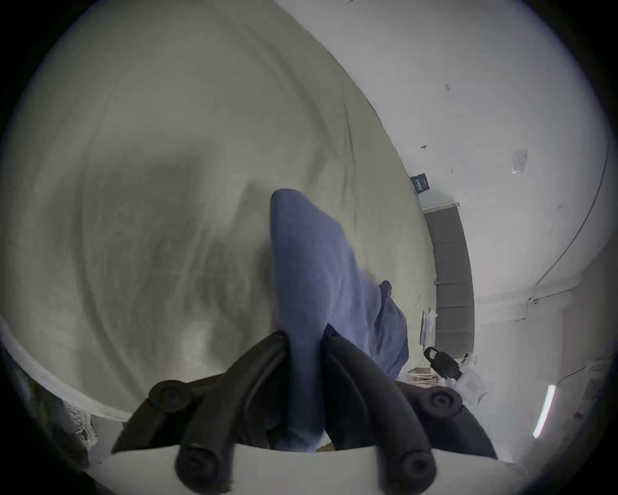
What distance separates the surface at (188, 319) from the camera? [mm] 98mm.
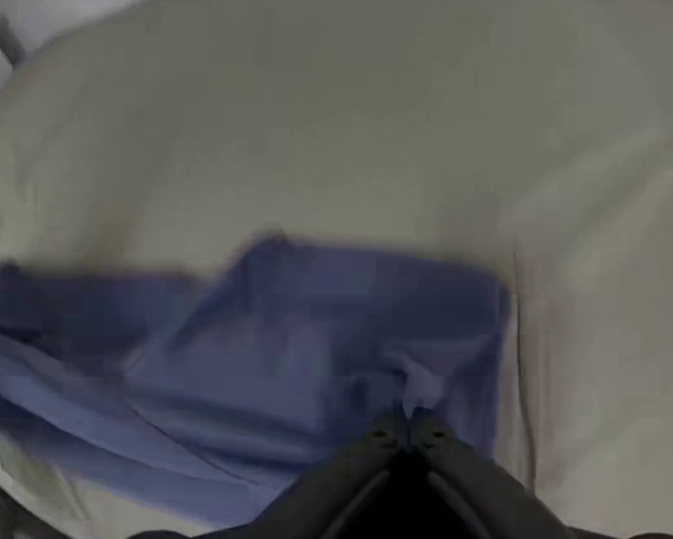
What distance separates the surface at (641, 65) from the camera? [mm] 264mm.
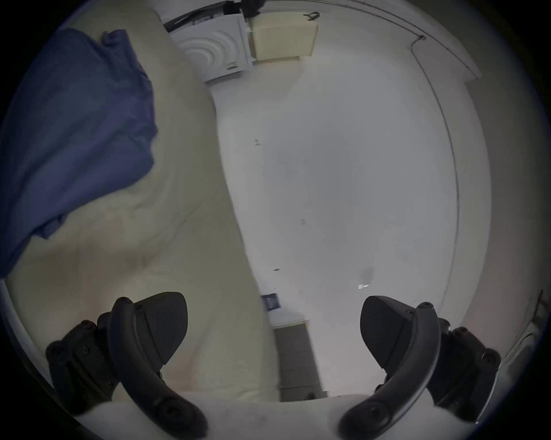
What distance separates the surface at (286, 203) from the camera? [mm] 1156mm.
